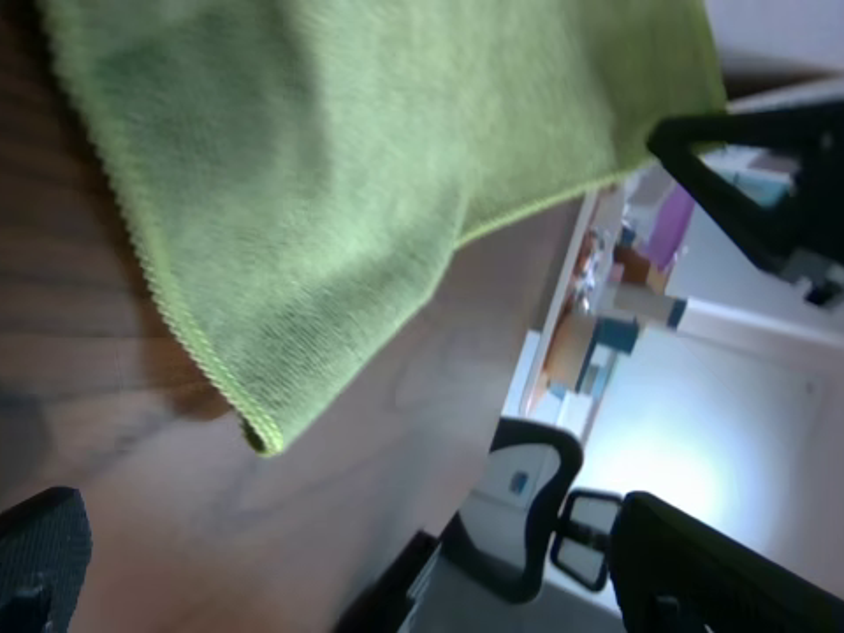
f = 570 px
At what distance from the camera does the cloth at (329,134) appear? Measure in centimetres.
From where the picture was taken, the cloth is about 16.0 centimetres away.
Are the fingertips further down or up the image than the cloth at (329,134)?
In the image, the fingertips appear further down.
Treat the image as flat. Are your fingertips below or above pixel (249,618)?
The fingertips appear above pixel (249,618) in the image.
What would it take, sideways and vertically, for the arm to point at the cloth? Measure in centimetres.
You point straight at the cloth after moving 0.3 centimetres to the left and 4.8 centimetres up.
